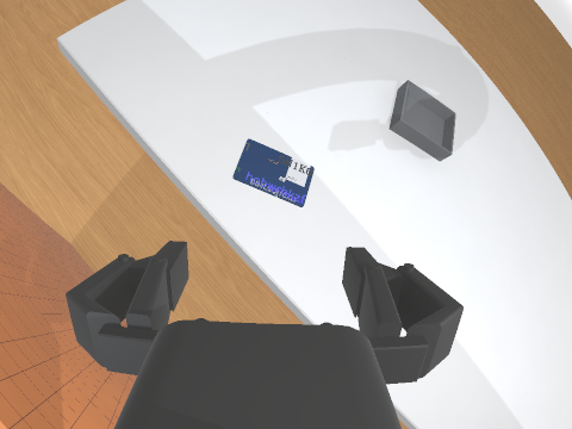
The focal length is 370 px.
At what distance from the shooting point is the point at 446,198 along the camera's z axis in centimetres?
49.4

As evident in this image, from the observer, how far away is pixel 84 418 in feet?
0.534

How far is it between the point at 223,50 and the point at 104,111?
0.977 metres

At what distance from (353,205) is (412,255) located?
0.340 feet

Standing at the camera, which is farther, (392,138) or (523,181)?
(523,181)

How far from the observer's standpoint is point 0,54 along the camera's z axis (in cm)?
108.7

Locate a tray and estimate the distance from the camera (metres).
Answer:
(424, 119), 0.517 metres

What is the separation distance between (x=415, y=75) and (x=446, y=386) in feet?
1.538

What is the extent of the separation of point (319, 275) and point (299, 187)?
102mm

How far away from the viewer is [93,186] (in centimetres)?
111.8

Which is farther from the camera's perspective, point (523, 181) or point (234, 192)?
point (523, 181)

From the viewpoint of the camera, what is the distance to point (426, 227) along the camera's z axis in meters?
0.467

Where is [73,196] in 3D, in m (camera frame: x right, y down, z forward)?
(-0.714, -0.063, 1.085)

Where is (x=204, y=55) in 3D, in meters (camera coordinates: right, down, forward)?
(-0.100, -0.200, 0.421)

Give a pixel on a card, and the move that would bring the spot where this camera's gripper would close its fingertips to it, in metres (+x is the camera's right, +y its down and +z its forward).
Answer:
(274, 173), offset (-0.003, -0.069, 0.240)

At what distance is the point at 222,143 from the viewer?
39.8 centimetres

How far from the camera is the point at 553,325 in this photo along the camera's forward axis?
52.9cm

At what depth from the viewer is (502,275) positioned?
501 mm
